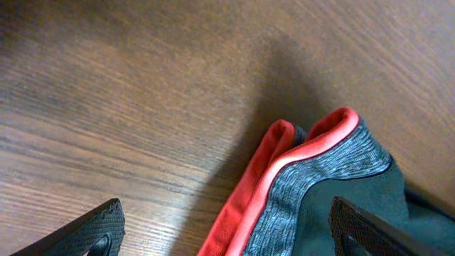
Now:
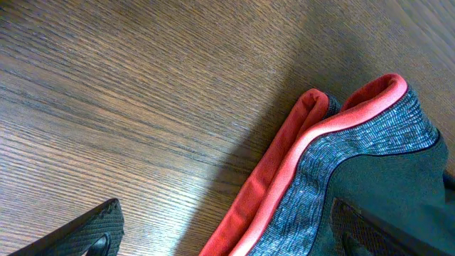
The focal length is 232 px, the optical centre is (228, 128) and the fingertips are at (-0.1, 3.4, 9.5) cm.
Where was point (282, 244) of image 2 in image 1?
out of view
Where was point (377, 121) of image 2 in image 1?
[336, 151]
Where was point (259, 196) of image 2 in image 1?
[235, 222]
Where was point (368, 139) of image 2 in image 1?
[331, 165]
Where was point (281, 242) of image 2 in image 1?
out of view
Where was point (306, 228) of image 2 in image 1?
[280, 252]
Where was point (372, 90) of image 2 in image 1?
[330, 122]
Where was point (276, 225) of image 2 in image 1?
[250, 252]
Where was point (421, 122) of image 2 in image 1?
[374, 150]
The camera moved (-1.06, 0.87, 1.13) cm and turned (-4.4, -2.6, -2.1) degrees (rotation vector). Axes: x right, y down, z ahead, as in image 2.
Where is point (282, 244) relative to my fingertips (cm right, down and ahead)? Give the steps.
In image 1: out of view, so can't triangulate
Estimated depth ≈ 13.6 cm
Right of the camera = (x - centre x) * depth / focal length = (282 - 228) * 13.6 / 232 = 3.2 cm
Down from the camera = (y - centre y) * depth / focal length = (244 - 128) * 13.6 / 232 = 6.8 cm
From the fingertips = (right, down, depth) - fingertips = (3.2, 6.8, 13.6) - (-0.1, 3.4, 9.5) = (3.3, 3.4, 4.1) cm
Between the fingers? no
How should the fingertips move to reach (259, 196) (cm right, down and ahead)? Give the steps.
In image 1: (235, 222)
Lens distortion: small
With the camera's turn undone = (235, 222) rotated by (4.4, 2.6, 2.1) degrees = (242, 202)
Parallax in x = 242 - 259 = -17 px
Pixels from centre = 242 - 228 = 14 px
Depth = (focal length * move right - pixels from centre * move ahead) / parallax = (232 * (-1.06) - 14 * 1.13) / (-17) = (-245.92 - 15.82) / (-17) = -261.74 / (-17) = 15.4 cm
Right of the camera = (x - centre x) * depth / focal length = (259 - 228) * 15.4 / 232 = 2.1 cm
Down from the camera = (y - centre y) * depth / focal length = (196 - 128) * 15.4 / 232 = 4.5 cm
From the fingertips = (right, down, depth) - fingertips = (2.1, 4.5, 15.4) - (-0.1, 3.4, 9.5) = (2.2, 1.1, 5.9) cm
Between the fingers? no
